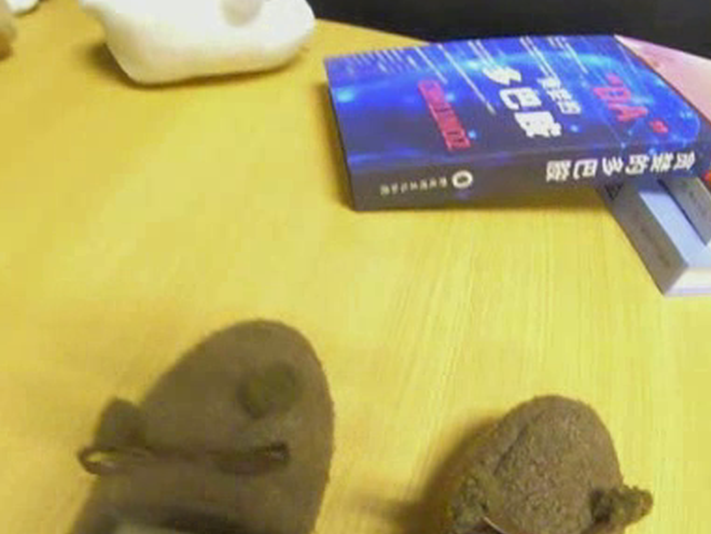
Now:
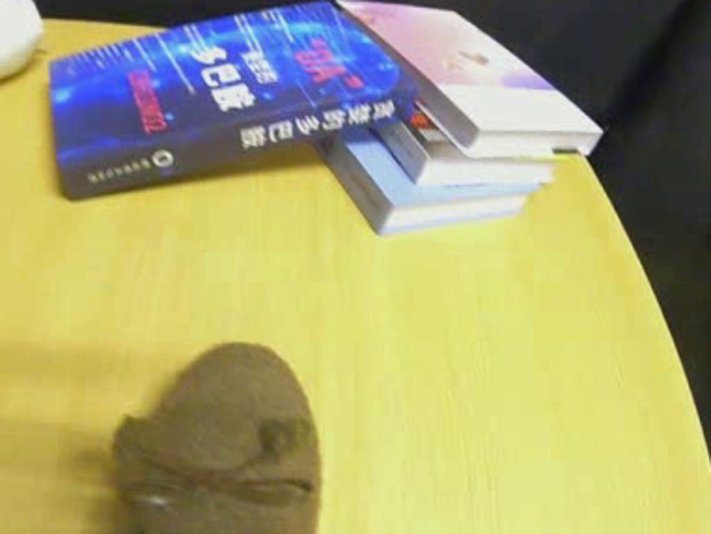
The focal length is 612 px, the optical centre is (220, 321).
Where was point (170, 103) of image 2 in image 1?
[470, 121]
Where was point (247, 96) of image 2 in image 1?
[552, 125]
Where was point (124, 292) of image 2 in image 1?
[413, 319]
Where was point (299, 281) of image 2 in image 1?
[591, 332]
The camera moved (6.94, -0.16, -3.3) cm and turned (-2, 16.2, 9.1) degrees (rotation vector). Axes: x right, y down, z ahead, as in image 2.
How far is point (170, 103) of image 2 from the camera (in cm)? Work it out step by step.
Same point in image 1: (470, 121)
Lens distortion: too large to triangulate
Estimated depth ~ 41.7 cm
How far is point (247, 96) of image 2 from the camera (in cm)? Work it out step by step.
Same point in image 1: (552, 125)
Lens distortion: too large to triangulate
Estimated depth ~ 41.0 cm
